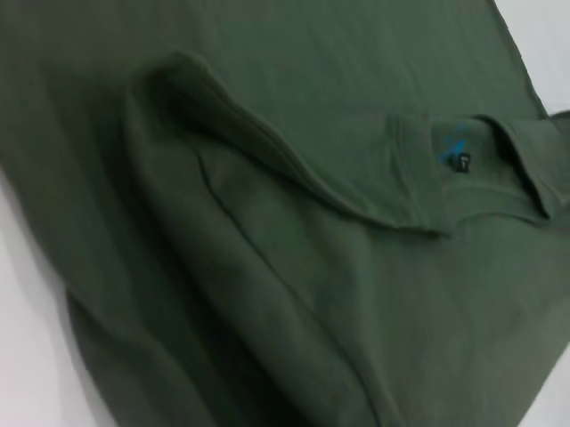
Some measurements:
Depth to pixel column 518, row 36, please. Report lengths in centimeters. Digits only.
Answer:
58.8
How far into the scene is pixel column 152, row 225, counting from the camera? Report lengths in centimeters. Digits only.
Answer:
24.2
Say the depth of pixel column 473, row 23. Report lengths in centimeters. Digits only.
Answer:
49.8
